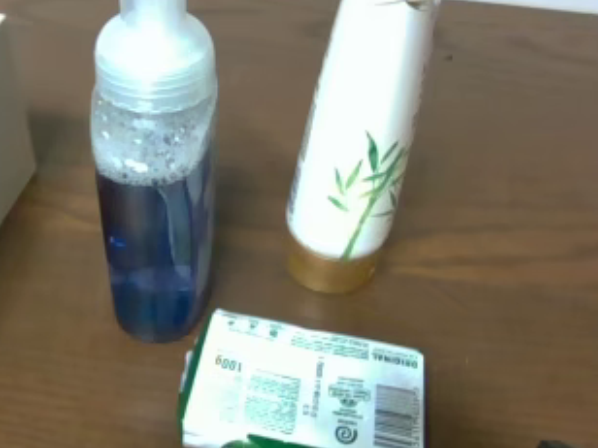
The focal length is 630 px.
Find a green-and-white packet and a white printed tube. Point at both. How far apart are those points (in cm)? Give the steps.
Green-and-white packet: at (303, 398), depth ≈ 23.3 cm
White printed tube: at (367, 94), depth ≈ 23.1 cm
Offset in the image plane ≈ 11.5 cm
Depth offset = 23.3 - 23.1 = 0.2 cm
Total distance = √(offset in the image plane² + depth offset²) = √(11.5² + 0.2²) = 11.5 cm
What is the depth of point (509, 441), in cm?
25.2
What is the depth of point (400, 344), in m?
0.284
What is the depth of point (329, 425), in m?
0.226
